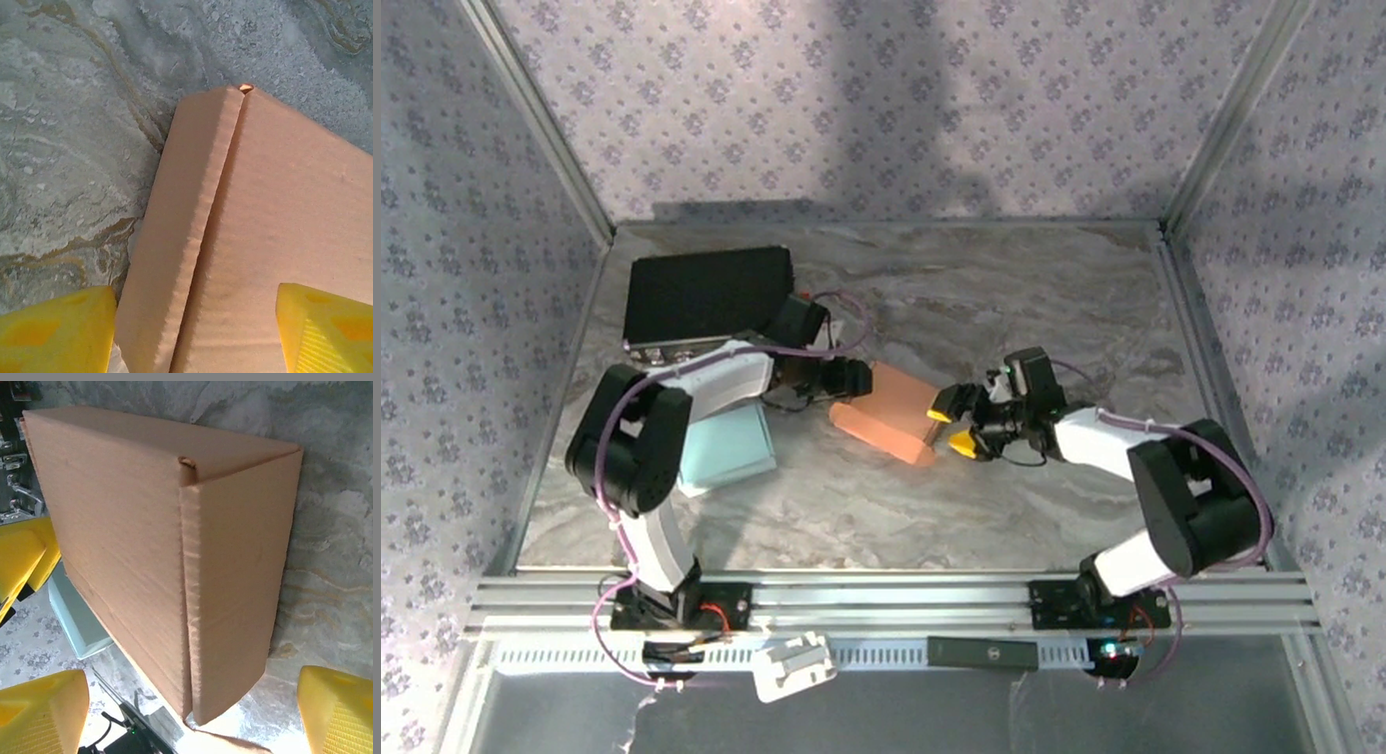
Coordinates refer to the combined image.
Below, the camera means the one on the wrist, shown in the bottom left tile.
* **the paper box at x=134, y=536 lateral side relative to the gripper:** left
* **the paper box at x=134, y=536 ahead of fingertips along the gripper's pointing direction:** 25 millimeters
